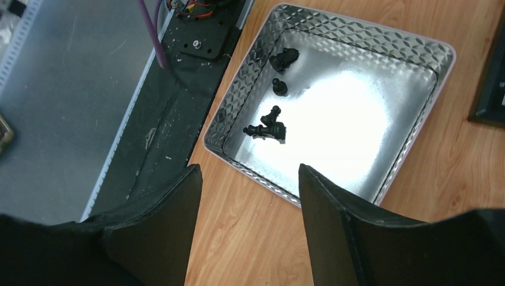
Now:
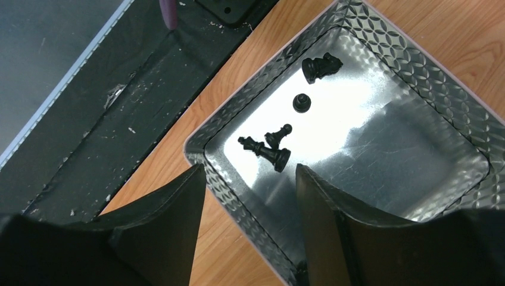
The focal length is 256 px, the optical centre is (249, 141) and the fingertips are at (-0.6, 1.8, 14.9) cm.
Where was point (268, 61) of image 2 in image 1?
[241, 65]
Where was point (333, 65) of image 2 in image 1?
[291, 53]
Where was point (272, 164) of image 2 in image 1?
[276, 139]
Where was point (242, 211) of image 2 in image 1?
[268, 183]
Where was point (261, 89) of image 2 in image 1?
[248, 90]
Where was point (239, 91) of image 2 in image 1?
[229, 92]
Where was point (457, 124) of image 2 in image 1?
[405, 56]
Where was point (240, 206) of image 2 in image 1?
[265, 180]
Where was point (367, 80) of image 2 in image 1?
[322, 55]
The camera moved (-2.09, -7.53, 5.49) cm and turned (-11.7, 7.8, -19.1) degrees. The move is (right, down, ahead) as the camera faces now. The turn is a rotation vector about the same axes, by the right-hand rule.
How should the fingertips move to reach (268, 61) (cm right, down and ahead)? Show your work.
Same point in image 1: (241, 65)
Lens distortion: small
Without the rotation = (241, 65) rotated by (11.7, -7.8, 19.1) degrees = (241, -1)
Parallax in y = -1 - 61 = -62 px
Pixels from centre = -1 - 141 = -142 px
Depth = (focal length * move down - pixels from centre * move ahead) / parallax = (256 * (-7.53) - (-142) * 5.49) / (-62) = (-1927.68 - (-779.58)) / (-62) = -1148.1 / (-62) = 18.5 cm
Right of the camera = (x - centre x) * depth / focal length = (268 - 249) * 18.5 / 256 = 1.4 cm
Down from the camera = (y - centre y) * depth / focal length = (61 - 141) * 18.5 / 256 = -5.8 cm
From the fingertips = (right, down, depth) - fingertips = (1.4, -5.8, 18.5) - (-0.6, 1.8, 14.9) = (2.0, -7.6, 3.6) cm
Is that point where the fingertips would close? no
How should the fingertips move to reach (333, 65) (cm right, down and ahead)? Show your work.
Same point in image 1: (291, 53)
Lens distortion: small
Without the rotation = (291, 53) rotated by (11.7, -7.8, 19.1) degrees = (296, 8)
Parallax in y = 8 - 65 = -57 px
Pixels from centre = 8 - 141 = -133 px
Depth = (focal length * move down - pixels from centre * move ahead) / parallax = (256 * (-7.53) - (-133) * 5.49) / (-57) = (-1927.68 - (-730.17)) / (-57) = -1197.51 / (-57) = 21.0 cm
Right of the camera = (x - centre x) * depth / focal length = (333 - 249) * 21.0 / 256 = 6.9 cm
Down from the camera = (y - centre y) * depth / focal length = (65 - 141) * 21.0 / 256 = -6.2 cm
From the fingertips = (right, down, depth) - fingertips = (6.9, -6.2, 21.0) - (-0.6, 1.8, 14.9) = (7.5, -8.0, 6.1) cm
Is that point where the fingertips would close? no
